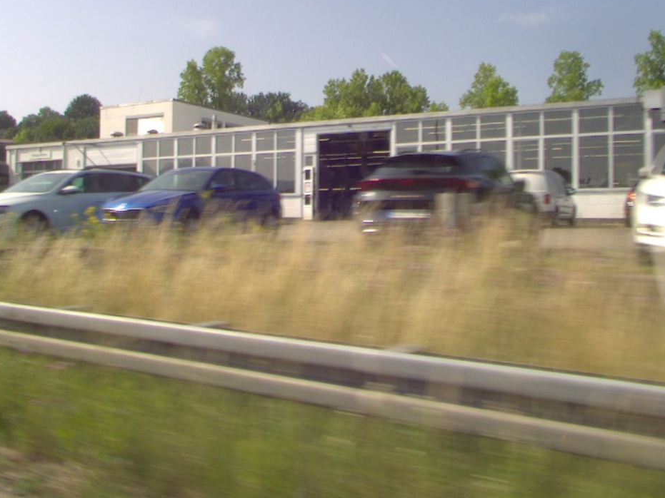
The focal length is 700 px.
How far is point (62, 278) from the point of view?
17.7 feet

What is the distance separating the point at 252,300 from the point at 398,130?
26535mm

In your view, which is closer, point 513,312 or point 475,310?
point 475,310

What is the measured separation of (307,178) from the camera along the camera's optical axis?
1292 inches

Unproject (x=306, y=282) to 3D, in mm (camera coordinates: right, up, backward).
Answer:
(-217, -259, -5669)

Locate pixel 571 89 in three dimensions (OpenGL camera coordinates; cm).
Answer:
(2464, 1596, -7273)

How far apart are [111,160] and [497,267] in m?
36.7

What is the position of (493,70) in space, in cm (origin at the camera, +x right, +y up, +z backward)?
(1822, 1951, -7881)

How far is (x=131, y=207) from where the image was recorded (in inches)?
446

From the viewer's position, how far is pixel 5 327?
4993mm

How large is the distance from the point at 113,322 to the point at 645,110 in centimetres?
2490

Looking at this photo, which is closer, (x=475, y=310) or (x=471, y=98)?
(x=475, y=310)

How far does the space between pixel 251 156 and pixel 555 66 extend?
160 ft

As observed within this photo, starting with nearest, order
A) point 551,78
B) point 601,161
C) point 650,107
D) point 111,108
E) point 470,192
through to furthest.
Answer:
point 470,192 → point 650,107 → point 601,161 → point 111,108 → point 551,78

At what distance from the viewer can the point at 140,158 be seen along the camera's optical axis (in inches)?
1487

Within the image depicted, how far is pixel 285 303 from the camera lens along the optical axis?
5.48 meters

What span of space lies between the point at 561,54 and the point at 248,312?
77639 millimetres

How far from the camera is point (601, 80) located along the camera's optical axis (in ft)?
241

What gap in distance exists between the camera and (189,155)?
36.0m

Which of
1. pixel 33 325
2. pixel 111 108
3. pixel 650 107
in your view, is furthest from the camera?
pixel 111 108

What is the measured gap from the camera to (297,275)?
5619 mm

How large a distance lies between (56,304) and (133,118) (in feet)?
198

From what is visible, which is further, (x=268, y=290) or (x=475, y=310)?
(x=268, y=290)
